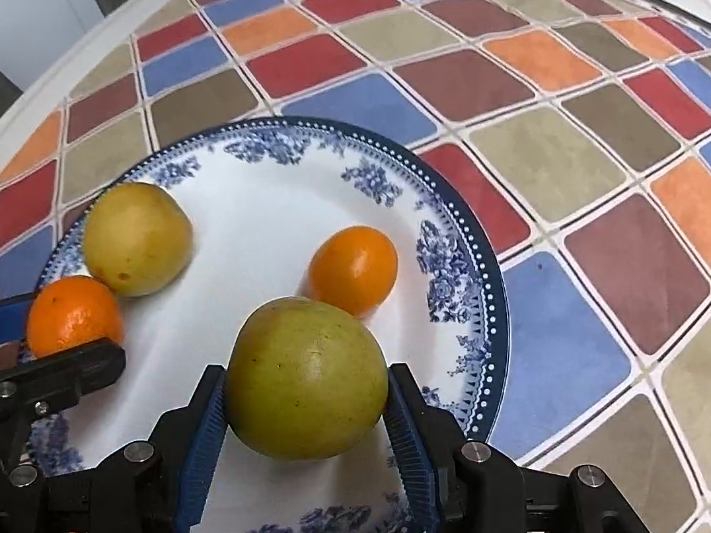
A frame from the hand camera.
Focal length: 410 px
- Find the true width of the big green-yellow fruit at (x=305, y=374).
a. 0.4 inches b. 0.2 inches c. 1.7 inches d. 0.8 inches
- c
